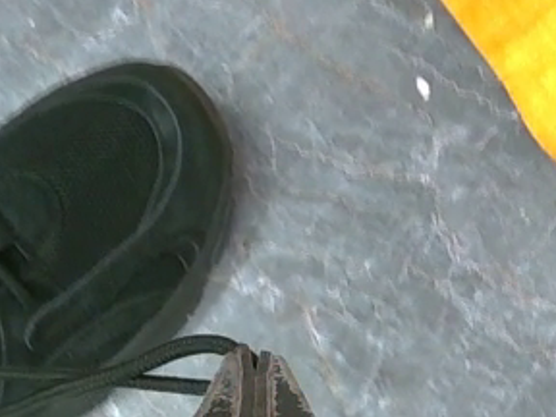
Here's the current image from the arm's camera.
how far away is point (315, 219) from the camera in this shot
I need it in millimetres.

311

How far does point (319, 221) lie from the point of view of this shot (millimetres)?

311

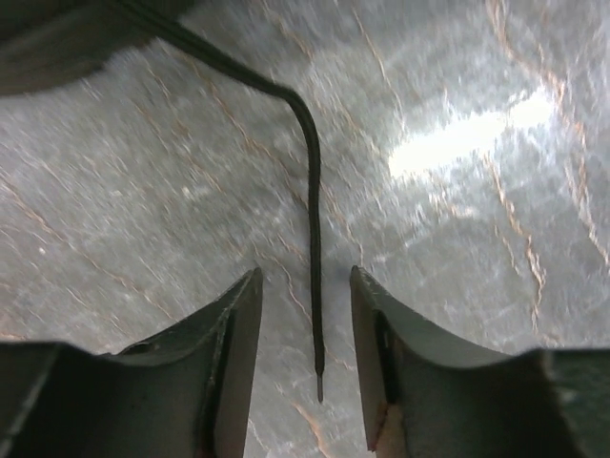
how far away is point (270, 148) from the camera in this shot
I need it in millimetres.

136

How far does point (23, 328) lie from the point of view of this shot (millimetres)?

170

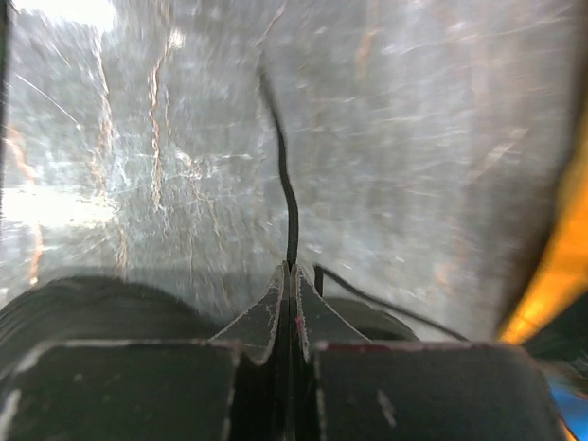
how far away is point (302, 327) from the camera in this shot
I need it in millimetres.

85

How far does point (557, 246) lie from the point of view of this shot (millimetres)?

276

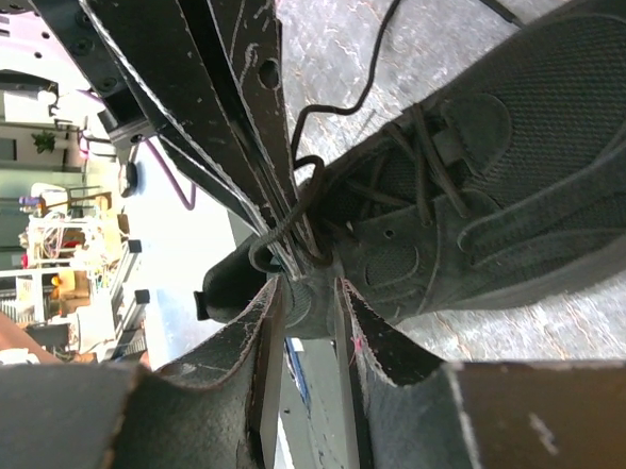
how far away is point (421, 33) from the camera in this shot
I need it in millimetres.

259

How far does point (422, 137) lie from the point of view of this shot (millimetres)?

160

